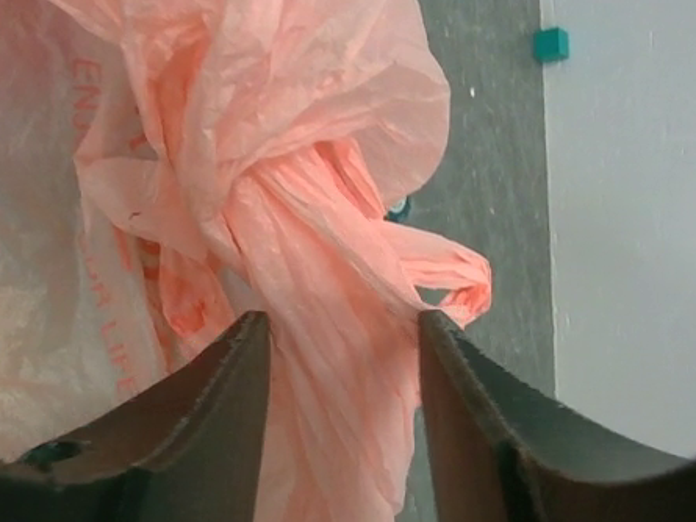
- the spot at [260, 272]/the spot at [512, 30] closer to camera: the spot at [260, 272]
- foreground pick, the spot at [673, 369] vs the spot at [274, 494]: the spot at [274, 494]
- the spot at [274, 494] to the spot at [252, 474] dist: 5 centimetres
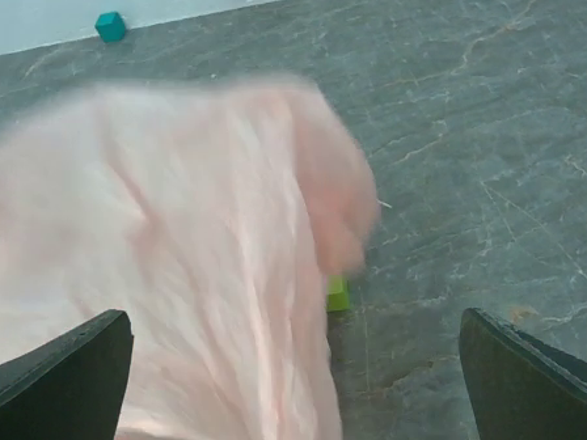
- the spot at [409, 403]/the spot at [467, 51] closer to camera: the spot at [409, 403]
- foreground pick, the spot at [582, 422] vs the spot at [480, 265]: the spot at [582, 422]
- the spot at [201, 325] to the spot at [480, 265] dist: 24 centimetres
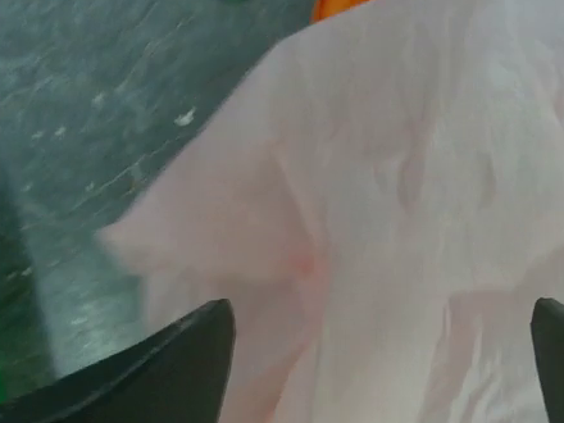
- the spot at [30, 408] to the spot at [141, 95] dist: 27 centimetres
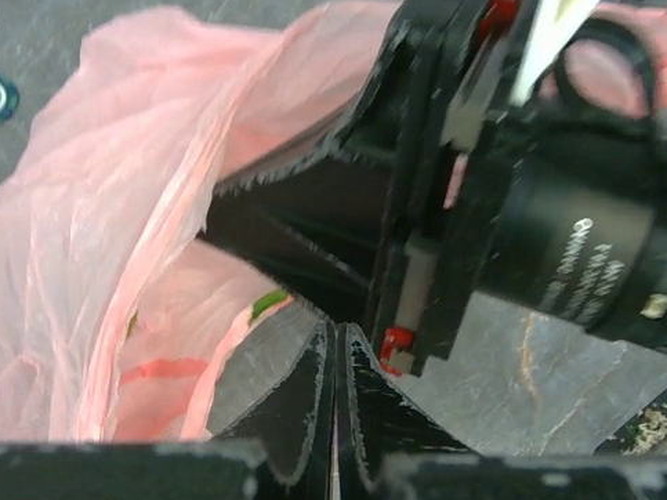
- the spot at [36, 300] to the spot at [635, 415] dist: 40 centimetres
